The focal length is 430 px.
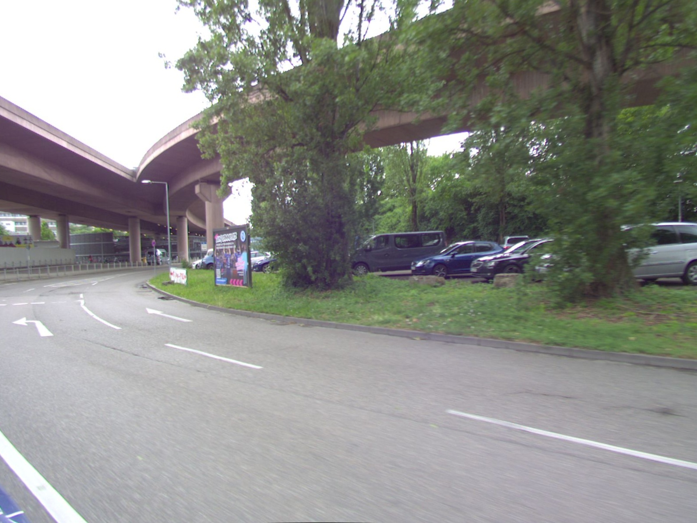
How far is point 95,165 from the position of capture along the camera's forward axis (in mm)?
50894

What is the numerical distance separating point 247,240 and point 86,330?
921 centimetres

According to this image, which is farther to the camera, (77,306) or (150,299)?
(150,299)

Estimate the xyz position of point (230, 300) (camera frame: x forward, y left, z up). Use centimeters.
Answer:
(1486, 411, -133)

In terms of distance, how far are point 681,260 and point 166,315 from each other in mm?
14401

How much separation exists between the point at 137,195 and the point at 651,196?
77320 mm

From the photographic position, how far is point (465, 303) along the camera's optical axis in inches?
425

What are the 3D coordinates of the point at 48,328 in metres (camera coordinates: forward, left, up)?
(10.01, 7.17, -1.55)

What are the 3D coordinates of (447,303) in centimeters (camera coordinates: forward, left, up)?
(1111, -247, -101)

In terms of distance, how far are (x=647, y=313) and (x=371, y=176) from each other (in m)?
8.28

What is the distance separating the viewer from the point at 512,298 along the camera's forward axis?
35.0 ft

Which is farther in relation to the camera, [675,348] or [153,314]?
[153,314]

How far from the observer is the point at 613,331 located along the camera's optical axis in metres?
7.39

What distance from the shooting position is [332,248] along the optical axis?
1539cm

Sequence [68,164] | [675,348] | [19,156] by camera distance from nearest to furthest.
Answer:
[675,348], [19,156], [68,164]

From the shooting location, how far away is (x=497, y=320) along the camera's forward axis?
28.9 ft

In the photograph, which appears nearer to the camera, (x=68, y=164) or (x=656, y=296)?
(x=656, y=296)

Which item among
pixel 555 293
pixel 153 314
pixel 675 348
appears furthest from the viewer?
pixel 153 314

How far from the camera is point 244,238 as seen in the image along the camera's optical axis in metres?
18.7

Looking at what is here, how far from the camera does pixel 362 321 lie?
9.91m

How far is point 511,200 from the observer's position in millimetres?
36081

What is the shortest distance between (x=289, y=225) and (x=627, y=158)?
9.52 metres

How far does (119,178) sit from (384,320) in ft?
198
